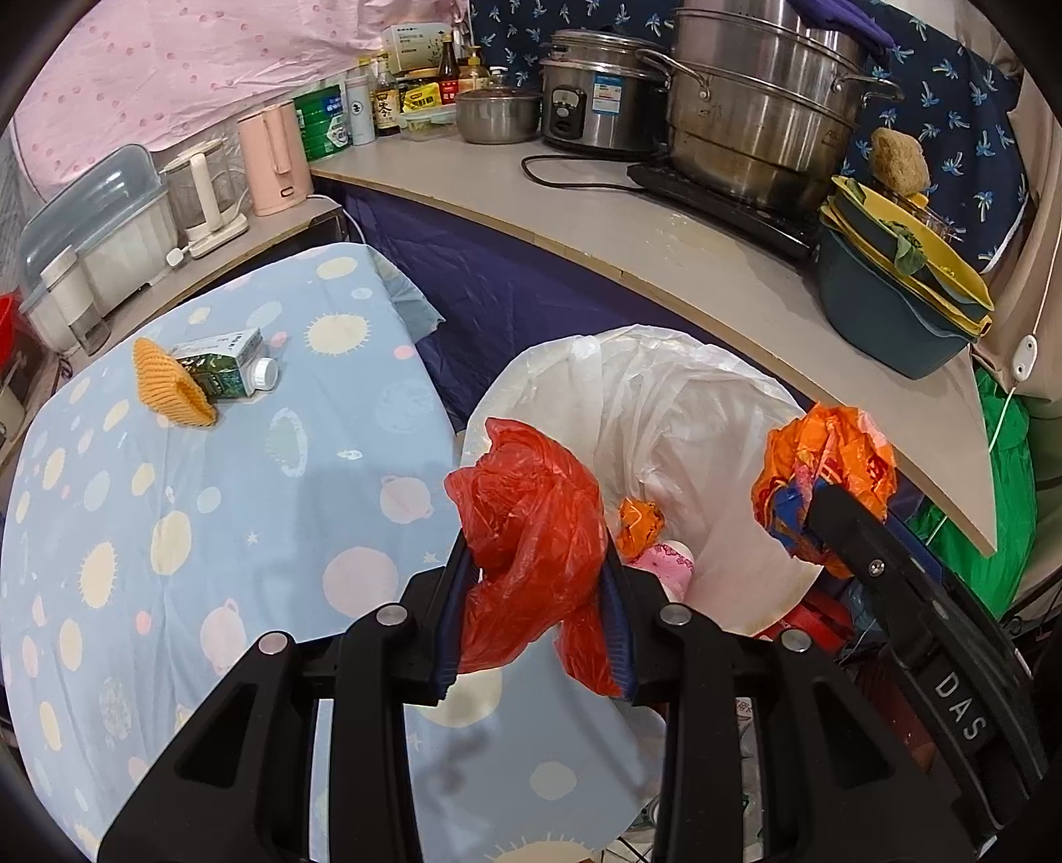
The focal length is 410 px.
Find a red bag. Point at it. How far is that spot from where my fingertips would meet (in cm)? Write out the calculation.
Where the fingertips would meet: at (531, 537), depth ≈ 13.1 cm
Red bag: at (529, 504), depth ≈ 9.7 cm
Forward = object depth - fingertip depth = 9.7 - 13.1 = -3.4 cm
Right of the fingertips ≈ -0.1 cm
Down from the fingertips ≈ -1.7 cm
Total distance = √(forward² + right² + down²) = √((-3.4)² + (-0.1)² + (-1.7)²) = 3.8 cm
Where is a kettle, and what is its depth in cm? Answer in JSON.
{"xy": [274, 160], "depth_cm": 56.1}
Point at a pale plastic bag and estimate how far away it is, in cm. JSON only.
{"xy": [665, 415], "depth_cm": 36.5}
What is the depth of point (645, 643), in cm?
7.1
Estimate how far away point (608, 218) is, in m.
0.447
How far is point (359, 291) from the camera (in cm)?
40.0
